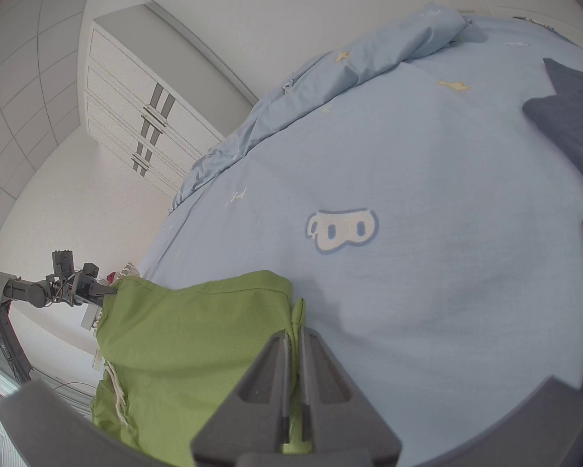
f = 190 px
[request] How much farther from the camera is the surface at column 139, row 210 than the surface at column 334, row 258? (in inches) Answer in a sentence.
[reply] The extra depth of the surface at column 139, row 210 over the surface at column 334, row 258 is 73.5in.
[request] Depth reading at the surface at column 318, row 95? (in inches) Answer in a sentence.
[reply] The distance from the camera to the surface at column 318, row 95 is 13.2in.
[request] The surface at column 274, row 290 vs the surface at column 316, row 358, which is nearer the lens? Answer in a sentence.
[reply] Comparing the surface at column 274, row 290 and the surface at column 316, row 358, the smaller distance from the camera belongs to the surface at column 316, row 358.
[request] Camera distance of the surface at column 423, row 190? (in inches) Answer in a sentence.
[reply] The z-distance from the camera to the surface at column 423, row 190 is 3.7in.
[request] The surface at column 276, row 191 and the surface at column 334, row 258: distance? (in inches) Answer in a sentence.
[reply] The actual distance between the surface at column 276, row 191 and the surface at column 334, row 258 is close to 5.1in.
